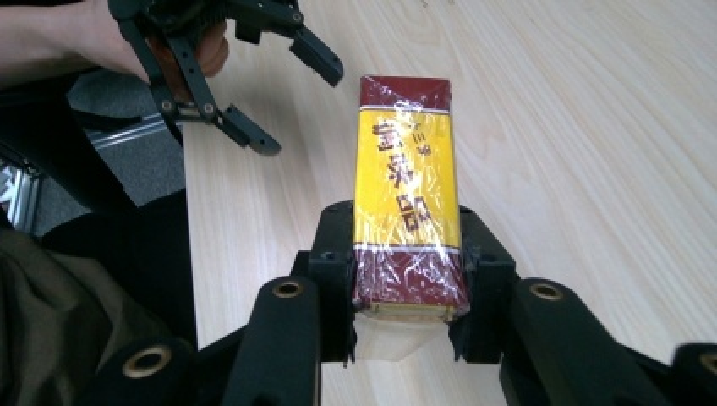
How much distance separates the camera from pixel (80,105)? Measure in centimetres. Roughly is fine.
129 centimetres, roughly.
How far from the camera would you say pixel (445,171) is? Measure in centimetres. Roughly is fine.
The depth is 8 centimetres.
Is the camera more than 10 centimetres away from pixel (203,337)? True or false?
True.
